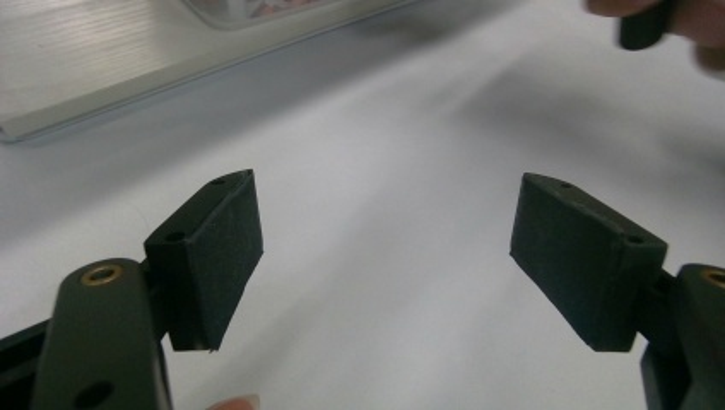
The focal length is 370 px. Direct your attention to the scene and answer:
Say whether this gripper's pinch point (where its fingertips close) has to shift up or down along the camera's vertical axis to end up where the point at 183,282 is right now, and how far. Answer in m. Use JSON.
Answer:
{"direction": "down", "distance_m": 0.020}

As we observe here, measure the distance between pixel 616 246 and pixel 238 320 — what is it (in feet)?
0.41

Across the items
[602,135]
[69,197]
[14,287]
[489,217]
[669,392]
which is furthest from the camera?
[602,135]

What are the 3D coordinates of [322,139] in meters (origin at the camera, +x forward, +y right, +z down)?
(0.200, -0.022, -0.036)

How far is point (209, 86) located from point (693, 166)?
31.6 centimetres

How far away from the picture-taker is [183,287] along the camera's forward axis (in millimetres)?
73

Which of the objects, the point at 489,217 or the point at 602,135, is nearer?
the point at 489,217

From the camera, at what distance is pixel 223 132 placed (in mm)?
190

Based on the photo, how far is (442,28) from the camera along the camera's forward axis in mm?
282

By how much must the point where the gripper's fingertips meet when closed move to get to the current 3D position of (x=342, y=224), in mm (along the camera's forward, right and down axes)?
(66, -14, 14)

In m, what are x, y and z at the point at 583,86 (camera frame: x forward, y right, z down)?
(0.279, 0.167, -0.090)

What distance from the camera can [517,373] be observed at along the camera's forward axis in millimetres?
151

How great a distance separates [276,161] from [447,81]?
132 millimetres

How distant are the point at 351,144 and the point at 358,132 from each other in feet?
0.04

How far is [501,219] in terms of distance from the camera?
7.61 inches

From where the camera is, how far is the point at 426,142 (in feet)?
0.70

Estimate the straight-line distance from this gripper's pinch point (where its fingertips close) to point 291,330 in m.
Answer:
0.07

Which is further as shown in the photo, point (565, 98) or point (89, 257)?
point (565, 98)

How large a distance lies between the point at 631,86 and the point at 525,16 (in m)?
0.10

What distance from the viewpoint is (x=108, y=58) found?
184 mm

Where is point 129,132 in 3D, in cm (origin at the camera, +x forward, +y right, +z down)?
(17.9, -11.3, -3.5)

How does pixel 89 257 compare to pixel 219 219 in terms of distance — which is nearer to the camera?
pixel 219 219

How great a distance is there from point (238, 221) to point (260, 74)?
15.2 cm

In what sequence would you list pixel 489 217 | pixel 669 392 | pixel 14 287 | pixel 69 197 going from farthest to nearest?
pixel 489 217 > pixel 69 197 > pixel 14 287 > pixel 669 392

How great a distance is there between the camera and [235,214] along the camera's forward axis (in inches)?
3.54

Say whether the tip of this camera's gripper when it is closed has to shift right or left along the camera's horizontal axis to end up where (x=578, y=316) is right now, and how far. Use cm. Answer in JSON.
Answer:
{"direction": "right", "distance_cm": 4.4}

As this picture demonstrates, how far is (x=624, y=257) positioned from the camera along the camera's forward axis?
0.07 m
